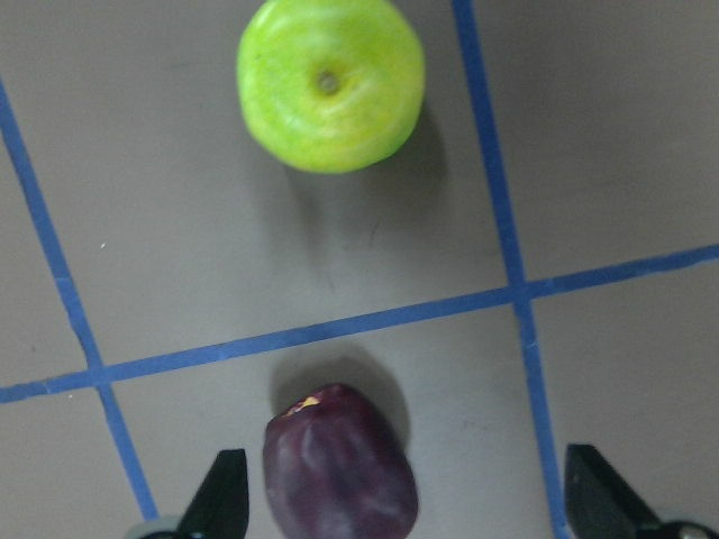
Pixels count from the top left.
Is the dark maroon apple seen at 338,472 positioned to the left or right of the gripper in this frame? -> left
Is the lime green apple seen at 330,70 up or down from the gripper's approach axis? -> up
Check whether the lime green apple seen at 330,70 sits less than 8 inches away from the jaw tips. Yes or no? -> yes
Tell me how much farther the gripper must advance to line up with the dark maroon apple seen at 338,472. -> around 7.9 centimeters
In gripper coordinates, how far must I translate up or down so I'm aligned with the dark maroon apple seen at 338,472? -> 4.6 centimeters down
